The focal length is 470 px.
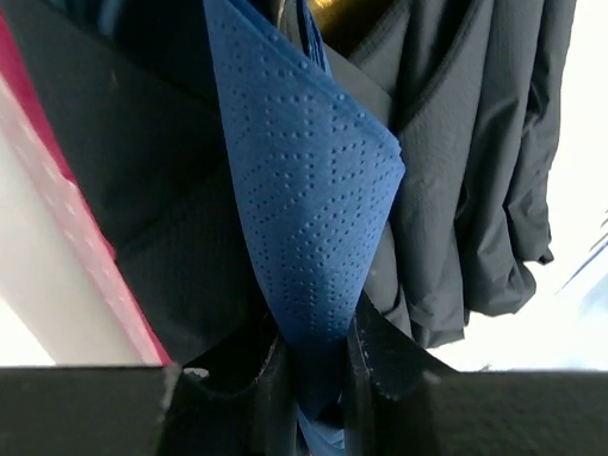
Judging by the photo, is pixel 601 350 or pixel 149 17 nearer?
pixel 149 17

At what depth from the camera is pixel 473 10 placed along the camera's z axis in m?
0.131

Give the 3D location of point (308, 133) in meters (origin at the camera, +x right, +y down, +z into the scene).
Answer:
(0.001, -0.015, 0.072)

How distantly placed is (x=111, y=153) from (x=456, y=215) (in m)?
0.143

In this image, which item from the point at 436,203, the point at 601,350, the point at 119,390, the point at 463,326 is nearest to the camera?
the point at 119,390

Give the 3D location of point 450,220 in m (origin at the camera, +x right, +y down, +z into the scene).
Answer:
(0.056, -0.003, 0.178)

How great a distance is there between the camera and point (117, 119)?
0.093m

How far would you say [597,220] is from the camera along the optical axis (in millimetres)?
575

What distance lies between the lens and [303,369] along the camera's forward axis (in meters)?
0.107

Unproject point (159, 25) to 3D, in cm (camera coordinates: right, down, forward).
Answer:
(-2.7, -3.8, 8.8)

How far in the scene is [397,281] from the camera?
0.186m

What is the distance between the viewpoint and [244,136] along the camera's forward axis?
75 mm

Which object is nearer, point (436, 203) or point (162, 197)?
point (162, 197)

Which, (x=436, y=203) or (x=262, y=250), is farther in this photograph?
(x=436, y=203)

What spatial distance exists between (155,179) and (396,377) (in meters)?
0.064

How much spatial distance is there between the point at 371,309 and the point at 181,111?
0.061 m

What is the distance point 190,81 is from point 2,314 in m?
0.156

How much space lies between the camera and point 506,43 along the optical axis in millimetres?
157

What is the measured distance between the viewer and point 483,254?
0.675 ft

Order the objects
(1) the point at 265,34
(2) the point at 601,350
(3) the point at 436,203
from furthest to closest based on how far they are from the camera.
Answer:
(2) the point at 601,350
(3) the point at 436,203
(1) the point at 265,34

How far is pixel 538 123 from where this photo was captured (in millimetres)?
209

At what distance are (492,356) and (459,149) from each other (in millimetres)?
443

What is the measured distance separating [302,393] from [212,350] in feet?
0.110
